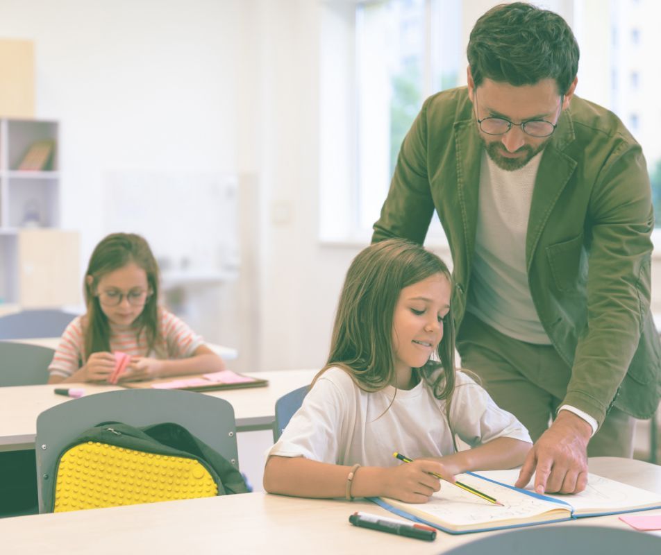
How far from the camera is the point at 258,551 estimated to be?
3.60ft

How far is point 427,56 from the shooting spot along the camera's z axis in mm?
5047

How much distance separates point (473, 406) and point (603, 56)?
2969 mm

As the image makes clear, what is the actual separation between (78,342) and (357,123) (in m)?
3.42

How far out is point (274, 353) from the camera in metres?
6.02

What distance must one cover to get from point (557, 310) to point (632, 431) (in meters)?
0.31

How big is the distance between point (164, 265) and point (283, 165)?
3.70ft

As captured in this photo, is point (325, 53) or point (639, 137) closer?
point (639, 137)

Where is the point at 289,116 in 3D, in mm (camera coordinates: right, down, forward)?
(-282, -1115, 5934)

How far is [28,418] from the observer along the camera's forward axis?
1.98 metres

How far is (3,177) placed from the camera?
5000mm

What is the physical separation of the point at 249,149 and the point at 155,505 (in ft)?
16.8

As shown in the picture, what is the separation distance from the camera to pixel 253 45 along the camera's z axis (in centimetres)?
611

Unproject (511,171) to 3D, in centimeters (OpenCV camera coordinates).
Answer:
(37, -21, 173)

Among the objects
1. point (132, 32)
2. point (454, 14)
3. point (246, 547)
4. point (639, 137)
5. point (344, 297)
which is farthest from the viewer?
point (132, 32)

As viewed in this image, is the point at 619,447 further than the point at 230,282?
No

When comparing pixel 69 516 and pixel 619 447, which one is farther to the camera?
pixel 619 447

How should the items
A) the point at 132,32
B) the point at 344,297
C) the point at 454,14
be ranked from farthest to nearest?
the point at 132,32, the point at 454,14, the point at 344,297

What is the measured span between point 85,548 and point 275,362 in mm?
4949

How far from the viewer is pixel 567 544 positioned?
33.0 inches

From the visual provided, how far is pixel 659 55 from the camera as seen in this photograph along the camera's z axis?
3916 mm

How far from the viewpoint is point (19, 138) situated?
17.0 ft

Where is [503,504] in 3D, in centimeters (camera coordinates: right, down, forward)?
(26, 34, 127)
